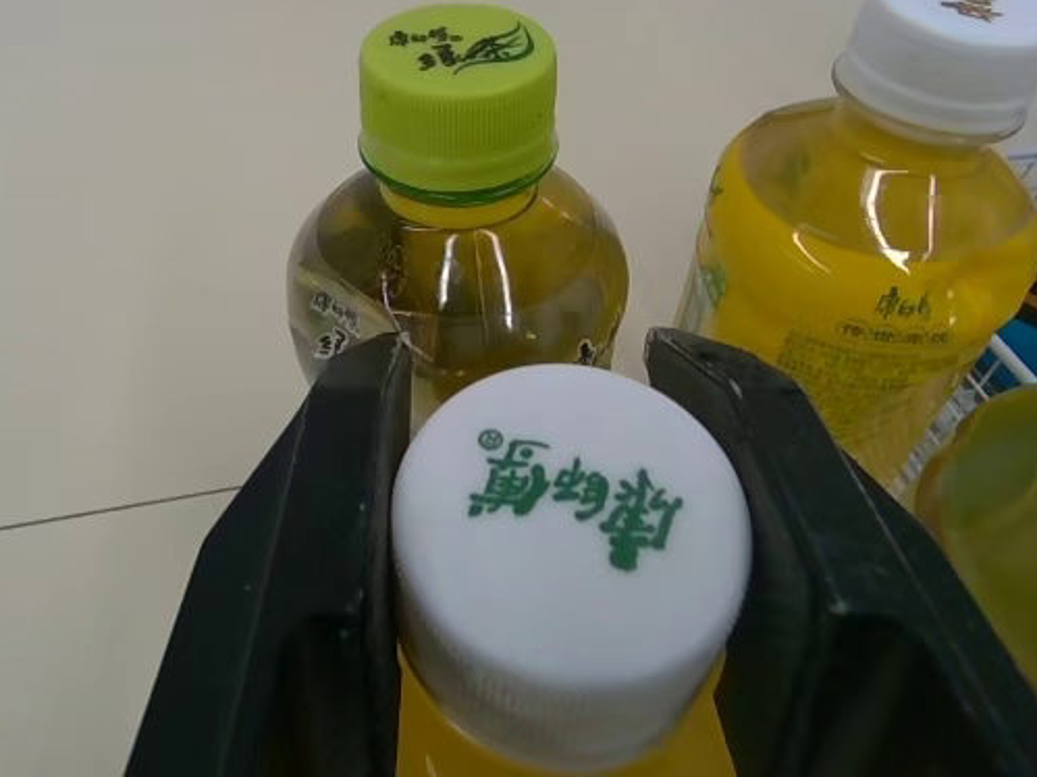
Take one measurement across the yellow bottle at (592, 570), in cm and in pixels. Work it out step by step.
True span ≈ 2.9 cm
Endpoints: (395, 570), (749, 570)
Span in the image = 749 - 395 = 354 px
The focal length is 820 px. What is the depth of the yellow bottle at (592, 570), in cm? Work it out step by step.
Depth = focal length · true span / span in the image = 820 · 2.9 / 354 = 6.7 cm
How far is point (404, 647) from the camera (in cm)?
7.0
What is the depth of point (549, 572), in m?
0.065
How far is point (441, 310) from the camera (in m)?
0.130
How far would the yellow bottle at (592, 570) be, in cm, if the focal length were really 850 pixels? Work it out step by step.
Depth = focal length · true span / span in the image = 850 · 2.9 / 354 = 7.0 cm
